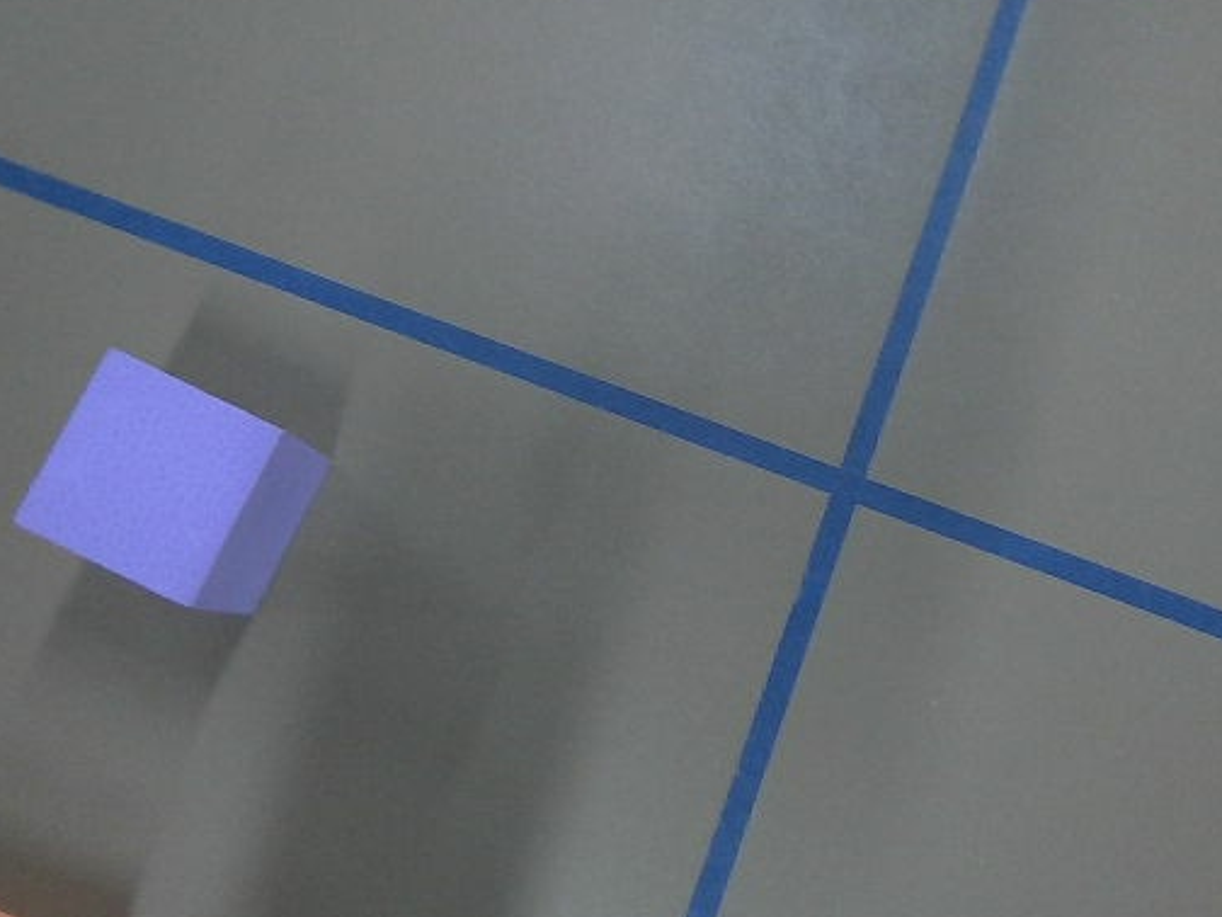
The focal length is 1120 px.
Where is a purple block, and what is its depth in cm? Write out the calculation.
Location: (168, 486)
Opposite edges: (61, 433), (287, 544)
Span in pixels = √((287 − 61)² + (544 − 433)²) = 252 px
True span ≈ 8.0 cm
Depth = focal length × true span / span in pixels = 1120 × 8.0 / 252 = 35.6 cm
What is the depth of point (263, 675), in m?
0.392
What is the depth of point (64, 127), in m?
0.418
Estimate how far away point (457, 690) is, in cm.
39.4
